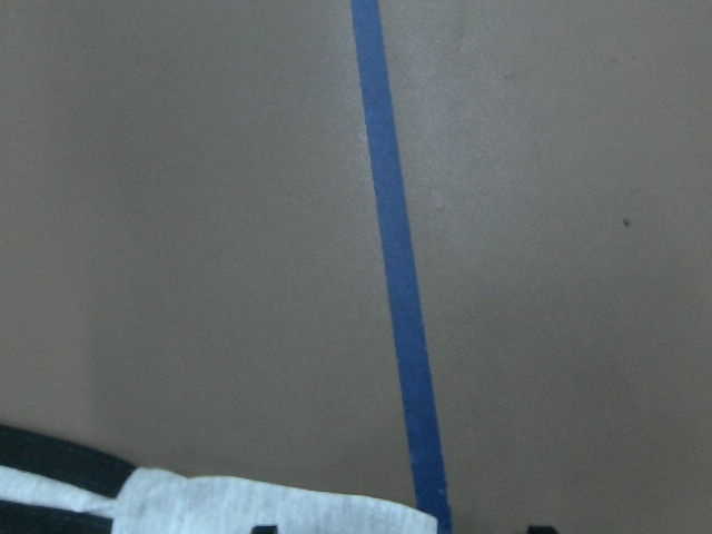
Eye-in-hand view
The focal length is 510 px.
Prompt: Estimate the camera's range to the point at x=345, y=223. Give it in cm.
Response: 17.9 cm.

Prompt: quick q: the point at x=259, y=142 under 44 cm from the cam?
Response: Yes.

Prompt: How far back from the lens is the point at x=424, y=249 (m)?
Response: 0.175 m.

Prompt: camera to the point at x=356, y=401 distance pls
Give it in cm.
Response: 16.6 cm.

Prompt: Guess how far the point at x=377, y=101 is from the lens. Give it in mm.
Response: 187 mm.

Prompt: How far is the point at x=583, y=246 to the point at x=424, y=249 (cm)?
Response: 5.3 cm.

